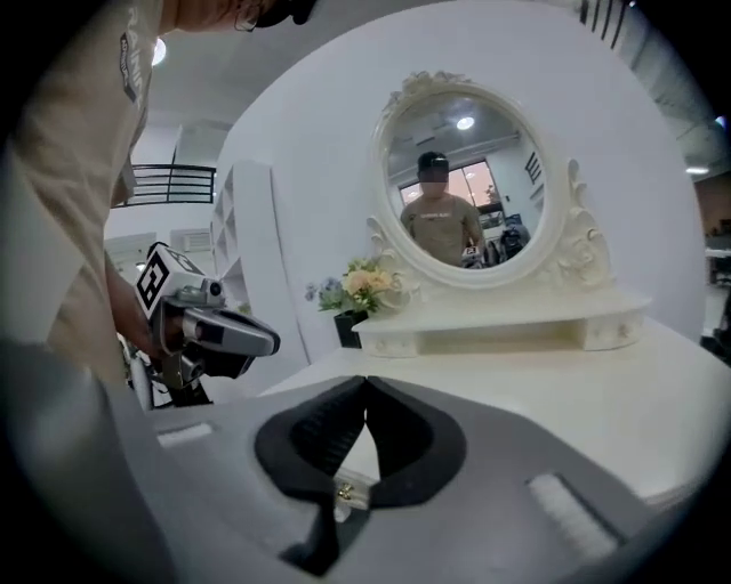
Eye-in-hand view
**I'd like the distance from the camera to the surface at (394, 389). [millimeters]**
89 millimetres

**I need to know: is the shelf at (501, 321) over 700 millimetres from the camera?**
no

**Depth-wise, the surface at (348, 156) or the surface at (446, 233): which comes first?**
the surface at (446, 233)

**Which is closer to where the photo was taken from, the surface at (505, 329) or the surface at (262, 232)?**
the surface at (505, 329)

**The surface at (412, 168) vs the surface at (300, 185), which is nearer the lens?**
the surface at (412, 168)

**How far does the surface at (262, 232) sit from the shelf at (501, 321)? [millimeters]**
1251 millimetres

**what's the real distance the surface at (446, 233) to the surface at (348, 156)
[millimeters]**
506 millimetres

